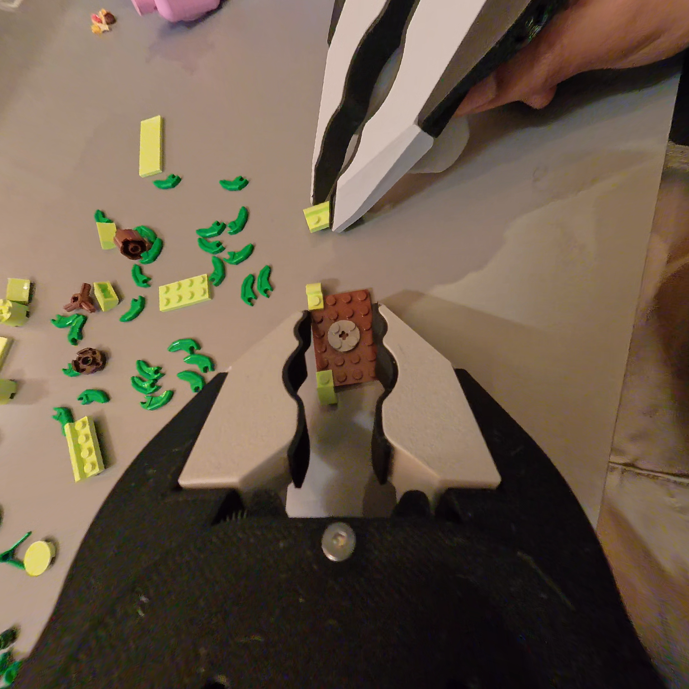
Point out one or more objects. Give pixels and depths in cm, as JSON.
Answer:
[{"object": "grey table", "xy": [484, 335], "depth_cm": 14.0}, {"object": "brown studded plate", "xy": [345, 337], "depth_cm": 14.7}]

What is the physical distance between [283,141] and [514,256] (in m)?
0.159

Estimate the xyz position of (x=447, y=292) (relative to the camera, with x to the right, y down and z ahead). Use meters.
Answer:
(0.053, -0.027, 0.148)

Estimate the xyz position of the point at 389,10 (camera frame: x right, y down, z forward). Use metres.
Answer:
(0.017, -0.126, 0.109)

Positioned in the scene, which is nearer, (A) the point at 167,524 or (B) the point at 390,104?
(A) the point at 167,524

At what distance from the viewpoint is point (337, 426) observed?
0.470ft

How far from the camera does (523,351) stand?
136 mm

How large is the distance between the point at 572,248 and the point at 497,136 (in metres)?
0.077

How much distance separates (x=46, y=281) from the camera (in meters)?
0.198

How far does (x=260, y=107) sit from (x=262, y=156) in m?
0.041

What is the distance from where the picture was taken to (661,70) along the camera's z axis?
0.152 meters

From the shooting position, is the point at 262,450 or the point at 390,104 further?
the point at 390,104

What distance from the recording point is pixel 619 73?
0.156 meters

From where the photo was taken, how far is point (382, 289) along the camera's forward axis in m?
0.155

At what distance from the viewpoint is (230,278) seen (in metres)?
0.173

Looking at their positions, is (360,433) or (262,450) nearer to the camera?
(262,450)

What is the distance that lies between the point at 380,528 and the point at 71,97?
37.7 cm

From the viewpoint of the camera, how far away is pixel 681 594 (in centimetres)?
12.4
